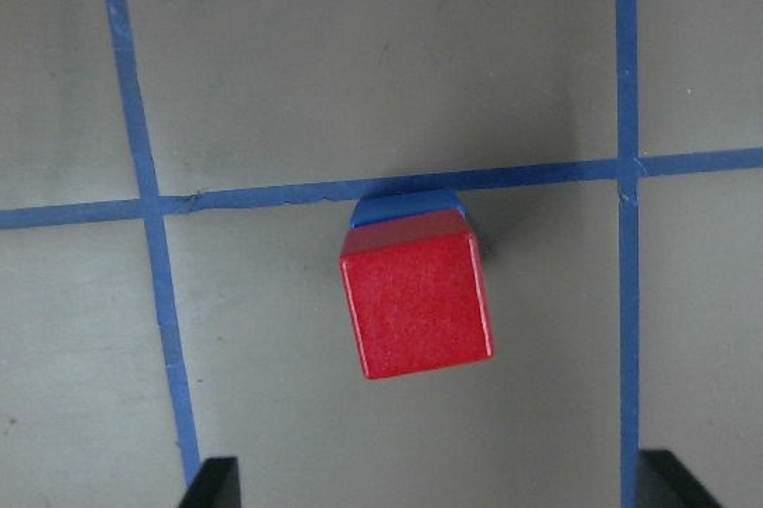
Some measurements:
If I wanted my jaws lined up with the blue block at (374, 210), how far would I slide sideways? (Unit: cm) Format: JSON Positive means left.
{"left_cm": 1.7}

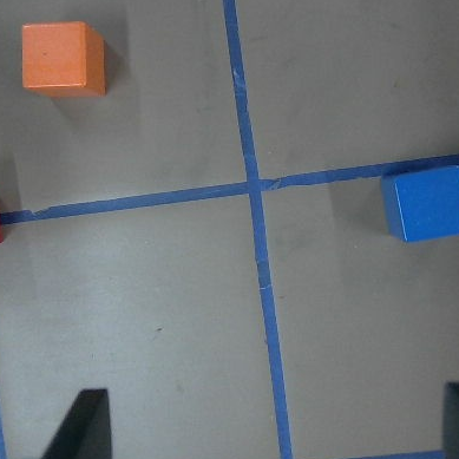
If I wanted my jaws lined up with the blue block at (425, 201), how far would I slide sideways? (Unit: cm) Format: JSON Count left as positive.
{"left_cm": -12.7}

